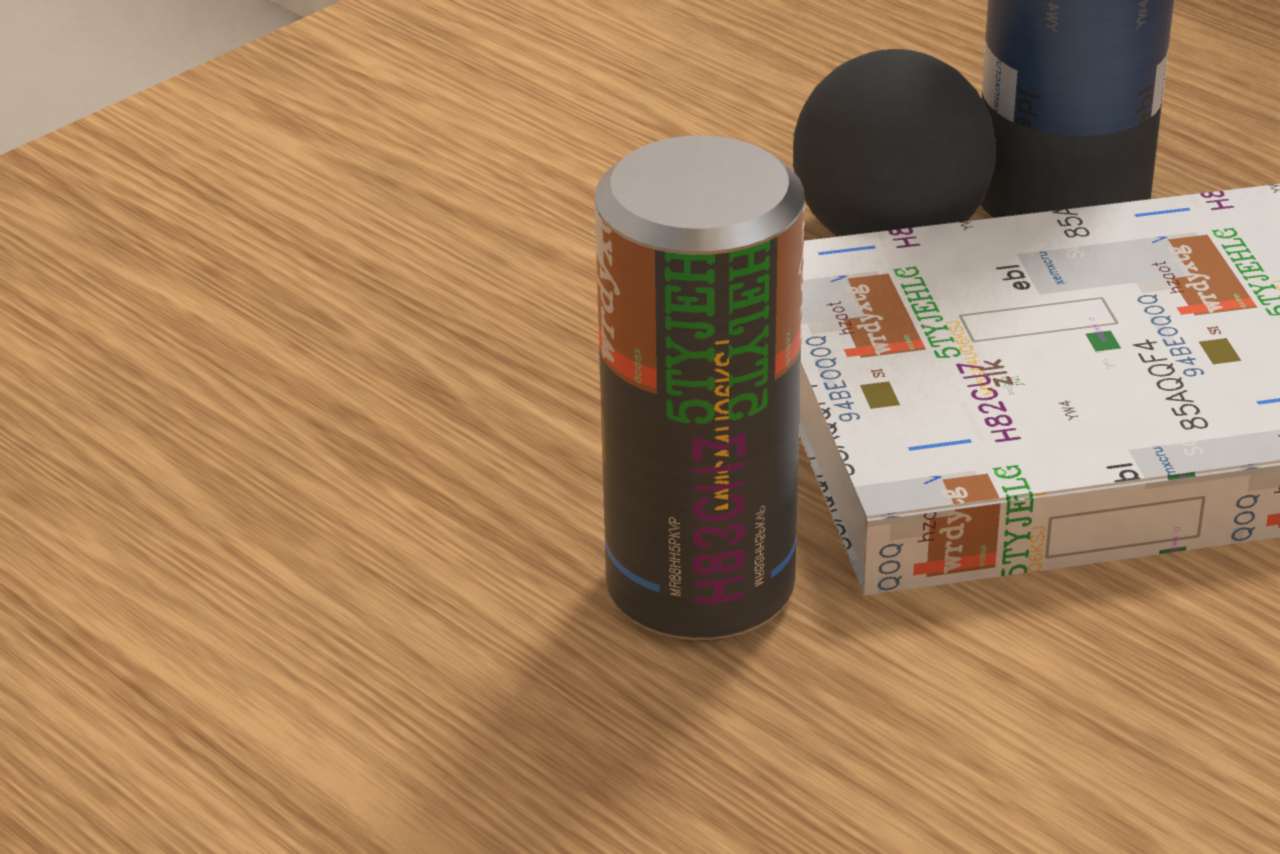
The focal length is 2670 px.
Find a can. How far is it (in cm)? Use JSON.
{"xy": [700, 383], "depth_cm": 67.7}
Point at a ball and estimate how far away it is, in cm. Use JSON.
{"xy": [893, 145], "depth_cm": 84.5}
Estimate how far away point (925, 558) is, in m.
0.74
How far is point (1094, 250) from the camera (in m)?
0.84
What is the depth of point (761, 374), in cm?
68.1
